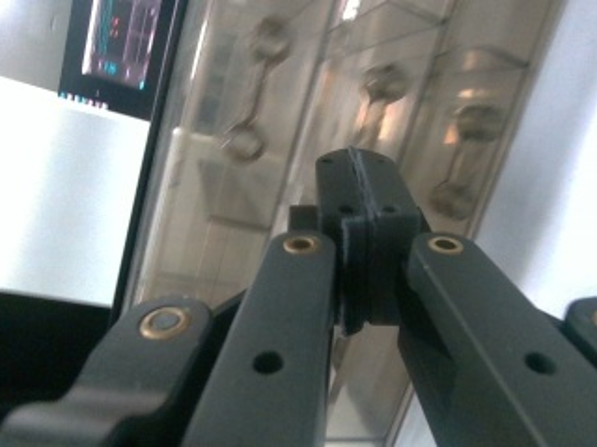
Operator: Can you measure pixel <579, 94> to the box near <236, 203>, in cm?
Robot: The distance is about 10.1 centimeters.
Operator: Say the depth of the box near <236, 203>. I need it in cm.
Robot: Approximately 11.3 centimeters.
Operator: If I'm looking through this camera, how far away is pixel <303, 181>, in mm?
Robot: Estimated at 108 millimeters.
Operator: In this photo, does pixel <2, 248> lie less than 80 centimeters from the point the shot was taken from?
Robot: No
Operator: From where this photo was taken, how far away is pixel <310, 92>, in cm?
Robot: Roughly 10.7 centimeters from the viewpoint.
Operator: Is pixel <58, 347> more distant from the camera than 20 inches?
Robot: Yes
